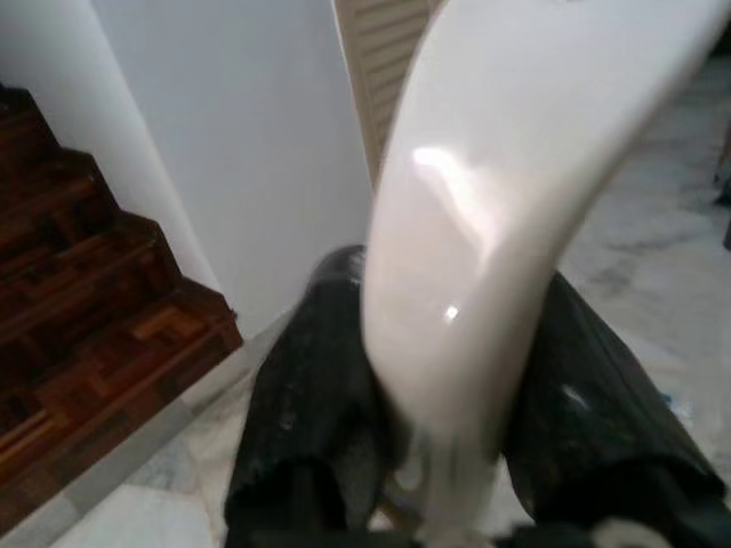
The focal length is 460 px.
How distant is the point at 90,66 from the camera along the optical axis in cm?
89.0

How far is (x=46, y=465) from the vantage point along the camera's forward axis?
33.90 inches

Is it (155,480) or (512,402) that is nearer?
(512,402)

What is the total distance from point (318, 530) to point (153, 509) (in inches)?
41.02

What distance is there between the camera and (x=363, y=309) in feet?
0.20

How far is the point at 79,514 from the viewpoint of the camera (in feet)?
3.04

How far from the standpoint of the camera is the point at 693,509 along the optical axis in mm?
68

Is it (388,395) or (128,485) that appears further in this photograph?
(128,485)

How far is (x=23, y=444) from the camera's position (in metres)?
0.89

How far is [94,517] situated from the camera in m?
0.93

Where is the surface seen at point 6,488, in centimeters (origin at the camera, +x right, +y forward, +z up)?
(-64.8, 82.7, -39.8)

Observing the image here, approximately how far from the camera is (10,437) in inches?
35.60

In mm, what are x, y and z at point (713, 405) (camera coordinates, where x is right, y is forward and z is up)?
(648, 865, -263)

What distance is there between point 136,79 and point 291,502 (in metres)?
0.96

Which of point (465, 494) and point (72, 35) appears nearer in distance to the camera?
point (465, 494)

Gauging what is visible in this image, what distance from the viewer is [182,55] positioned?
89.6cm

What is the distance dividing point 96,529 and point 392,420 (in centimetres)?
112.0

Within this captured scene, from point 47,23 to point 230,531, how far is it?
1.17 meters

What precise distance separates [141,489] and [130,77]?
824mm

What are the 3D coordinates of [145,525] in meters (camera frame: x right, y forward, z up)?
(-0.432, 0.892, -0.506)

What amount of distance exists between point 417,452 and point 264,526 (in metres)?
0.03
